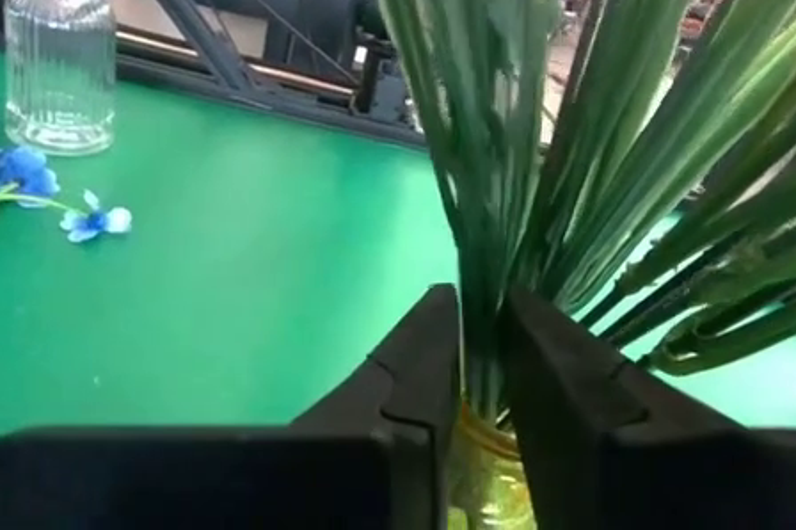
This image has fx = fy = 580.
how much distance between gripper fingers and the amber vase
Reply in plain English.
I estimate 3.7 centimetres.
